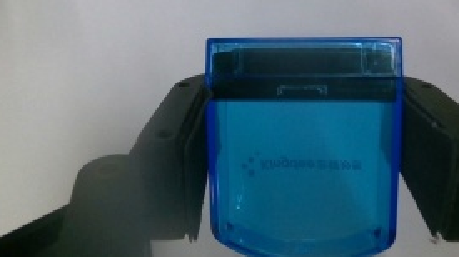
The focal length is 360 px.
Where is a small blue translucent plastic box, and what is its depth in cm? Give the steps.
Location: (304, 109)
Edges: (210, 153), (400, 151)
Apparent span = sqrt((400 - 210)^2 + (153 - 151)^2) = 190 px
Physical span: about 4.5 cm
Distance = focal length * physical span / apparent span = 360 * 4.5 / 190 = 8.5 cm
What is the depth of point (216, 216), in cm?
8.6
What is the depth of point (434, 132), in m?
0.077
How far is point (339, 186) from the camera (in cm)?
8.8
